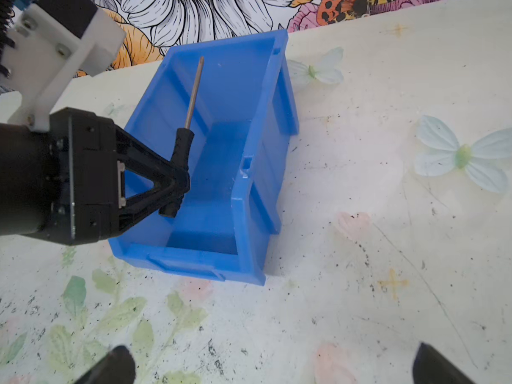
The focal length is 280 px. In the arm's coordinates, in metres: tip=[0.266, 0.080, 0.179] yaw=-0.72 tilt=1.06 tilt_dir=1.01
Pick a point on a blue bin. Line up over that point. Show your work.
Blue bin: at (213, 242)
Where the gripper would land: (323, 378)
Gap right in the image ≈ -0.114 m
Gap up in the image ≈ 0.128 m
Image right, in the arm's axes = (cos(yaw), sin(yaw)) = (cos(-0.72), sin(-0.72)) = (0.752, -0.659)
Image up, in the arm's axes = (-sin(yaw), cos(yaw)) = (0.659, 0.752)
Move = gap right · image right + gap up · image up = -0.114 · (0.752, -0.659) + 0.128 · (0.659, 0.752) = (-0.001, 0.171) m
Target = tip + move = (0.266, 0.080) + (-0.001, 0.171) = (0.265, 0.251) m
Length of the move = √((-0.001)² + 0.171²) = 0.171 m
Lined up before the move (within 0.02 m)? 0.171 ≥ 0.02, so no
